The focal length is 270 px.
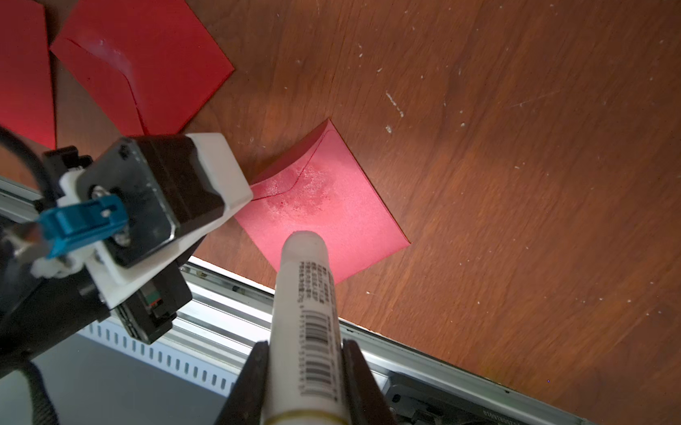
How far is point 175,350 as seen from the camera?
27.5cm

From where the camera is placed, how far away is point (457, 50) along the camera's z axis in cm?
17.0

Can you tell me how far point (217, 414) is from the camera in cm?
5.9

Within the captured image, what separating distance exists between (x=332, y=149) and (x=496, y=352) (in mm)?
207

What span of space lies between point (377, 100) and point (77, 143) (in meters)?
0.247

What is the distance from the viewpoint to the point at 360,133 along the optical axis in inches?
7.48

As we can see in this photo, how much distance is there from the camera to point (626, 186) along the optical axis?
19.2cm

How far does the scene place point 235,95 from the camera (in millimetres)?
184

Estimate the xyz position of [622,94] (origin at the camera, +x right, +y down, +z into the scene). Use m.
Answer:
(0.159, -0.063, 0.174)

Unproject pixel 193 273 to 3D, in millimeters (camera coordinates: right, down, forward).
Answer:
(-146, 56, 256)

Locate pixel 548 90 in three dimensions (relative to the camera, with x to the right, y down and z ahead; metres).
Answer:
(0.121, -0.068, 0.175)

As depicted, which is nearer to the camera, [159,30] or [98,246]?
[98,246]

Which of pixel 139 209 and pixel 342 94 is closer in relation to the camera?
pixel 139 209

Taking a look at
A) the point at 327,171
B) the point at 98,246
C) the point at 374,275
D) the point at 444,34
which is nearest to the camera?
the point at 98,246

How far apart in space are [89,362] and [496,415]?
0.436 m

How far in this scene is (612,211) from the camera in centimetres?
19.8

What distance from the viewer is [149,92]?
0.603 feet

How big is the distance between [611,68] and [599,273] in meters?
0.126

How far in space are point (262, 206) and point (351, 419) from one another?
166 mm

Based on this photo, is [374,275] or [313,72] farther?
[374,275]

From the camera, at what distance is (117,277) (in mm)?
84

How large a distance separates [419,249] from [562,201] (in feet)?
0.309

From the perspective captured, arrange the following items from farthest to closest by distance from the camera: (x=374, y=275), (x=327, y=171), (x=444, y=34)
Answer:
(x=374, y=275), (x=327, y=171), (x=444, y=34)
